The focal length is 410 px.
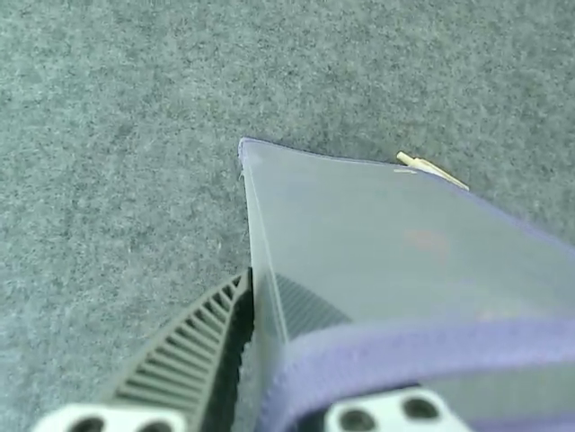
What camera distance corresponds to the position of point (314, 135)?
0.256m

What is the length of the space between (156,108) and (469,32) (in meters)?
0.203

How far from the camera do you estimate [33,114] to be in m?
0.219

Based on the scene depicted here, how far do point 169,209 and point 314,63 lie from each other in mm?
125

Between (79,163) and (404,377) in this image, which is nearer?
(404,377)

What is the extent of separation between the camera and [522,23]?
10.59 inches

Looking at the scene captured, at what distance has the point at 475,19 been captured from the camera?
26.6 cm

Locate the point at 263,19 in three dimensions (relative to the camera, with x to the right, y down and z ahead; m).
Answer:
(-0.010, -0.114, 0.244)

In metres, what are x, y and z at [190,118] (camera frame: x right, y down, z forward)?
(-0.052, -0.054, 0.238)

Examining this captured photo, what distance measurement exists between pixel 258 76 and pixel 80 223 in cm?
13.1

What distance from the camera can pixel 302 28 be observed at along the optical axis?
0.815ft

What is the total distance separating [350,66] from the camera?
0.844 feet

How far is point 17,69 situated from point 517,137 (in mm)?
301

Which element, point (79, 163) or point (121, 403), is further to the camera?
point (79, 163)

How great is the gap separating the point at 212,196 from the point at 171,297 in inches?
2.39

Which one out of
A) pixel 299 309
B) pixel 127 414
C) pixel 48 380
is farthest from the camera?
pixel 48 380

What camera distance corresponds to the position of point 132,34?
0.227 metres

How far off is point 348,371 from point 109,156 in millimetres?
184

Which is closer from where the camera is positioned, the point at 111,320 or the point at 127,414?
the point at 127,414

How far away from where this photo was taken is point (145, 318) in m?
0.224

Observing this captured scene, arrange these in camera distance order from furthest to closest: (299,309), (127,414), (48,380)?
(48,380), (299,309), (127,414)

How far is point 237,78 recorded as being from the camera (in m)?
0.244

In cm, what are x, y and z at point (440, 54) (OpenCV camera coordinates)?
(10.2, -10.0, 26.1)
